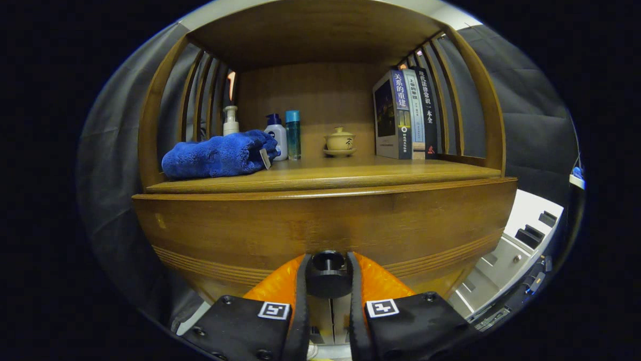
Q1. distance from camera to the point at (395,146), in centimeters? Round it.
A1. 35 centimeters

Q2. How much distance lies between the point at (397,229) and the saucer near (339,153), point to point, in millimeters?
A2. 314 millimeters

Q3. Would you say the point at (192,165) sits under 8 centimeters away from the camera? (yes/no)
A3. no

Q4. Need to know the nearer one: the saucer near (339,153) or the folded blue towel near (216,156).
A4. the folded blue towel

